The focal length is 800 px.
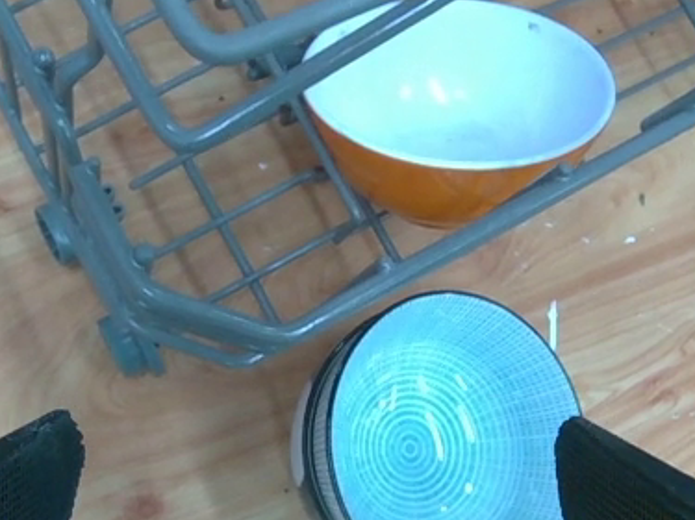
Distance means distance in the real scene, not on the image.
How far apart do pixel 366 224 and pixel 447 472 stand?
0.115m

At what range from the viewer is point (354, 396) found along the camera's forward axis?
0.309m

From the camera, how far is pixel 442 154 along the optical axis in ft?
1.041

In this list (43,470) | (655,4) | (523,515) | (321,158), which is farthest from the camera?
(655,4)

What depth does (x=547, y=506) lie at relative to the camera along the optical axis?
30.5cm

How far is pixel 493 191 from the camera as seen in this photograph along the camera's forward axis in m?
0.281

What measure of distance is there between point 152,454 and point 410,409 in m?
0.109

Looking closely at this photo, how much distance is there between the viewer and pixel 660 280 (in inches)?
16.57

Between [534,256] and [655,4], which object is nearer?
[534,256]

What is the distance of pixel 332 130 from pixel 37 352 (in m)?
0.154

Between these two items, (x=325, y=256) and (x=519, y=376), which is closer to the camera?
(x=519, y=376)

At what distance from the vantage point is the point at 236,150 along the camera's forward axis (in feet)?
1.224

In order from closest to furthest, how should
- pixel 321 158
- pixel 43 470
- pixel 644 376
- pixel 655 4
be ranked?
pixel 43 470 < pixel 321 158 < pixel 644 376 < pixel 655 4

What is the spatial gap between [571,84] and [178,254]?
0.176 meters

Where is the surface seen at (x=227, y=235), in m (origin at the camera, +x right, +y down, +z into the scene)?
(-0.050, -0.009, 0.328)

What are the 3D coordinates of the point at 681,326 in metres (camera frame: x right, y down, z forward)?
(0.172, 0.035, 0.417)

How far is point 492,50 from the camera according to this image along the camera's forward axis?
0.332 meters

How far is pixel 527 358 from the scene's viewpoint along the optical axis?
1.035 feet

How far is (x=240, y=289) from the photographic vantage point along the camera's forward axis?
35.3 cm

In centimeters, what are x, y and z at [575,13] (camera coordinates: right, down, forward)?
(12.4, -13.3, 45.2)

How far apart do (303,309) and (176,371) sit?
0.063 m

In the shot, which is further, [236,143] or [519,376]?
[236,143]

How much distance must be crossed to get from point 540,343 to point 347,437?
8.3 cm
